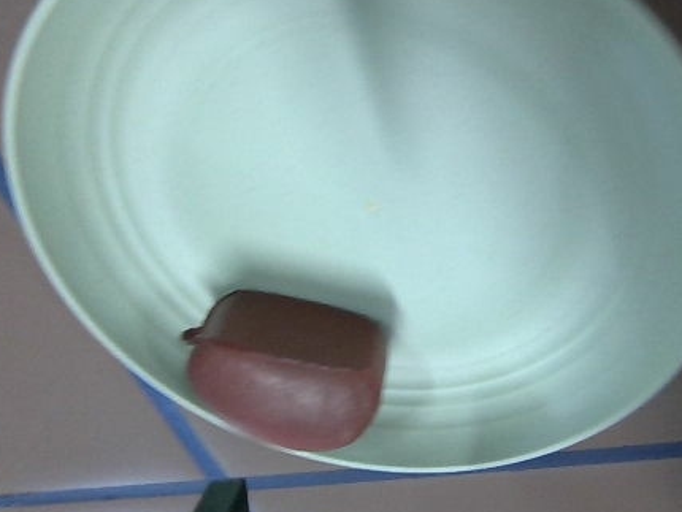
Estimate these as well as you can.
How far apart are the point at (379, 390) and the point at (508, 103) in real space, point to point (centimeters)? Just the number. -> 11
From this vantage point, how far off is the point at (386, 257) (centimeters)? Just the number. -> 23
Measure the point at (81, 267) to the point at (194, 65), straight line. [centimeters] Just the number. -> 8
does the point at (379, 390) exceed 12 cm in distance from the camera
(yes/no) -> yes
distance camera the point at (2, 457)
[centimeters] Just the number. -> 39
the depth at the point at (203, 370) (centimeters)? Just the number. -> 24
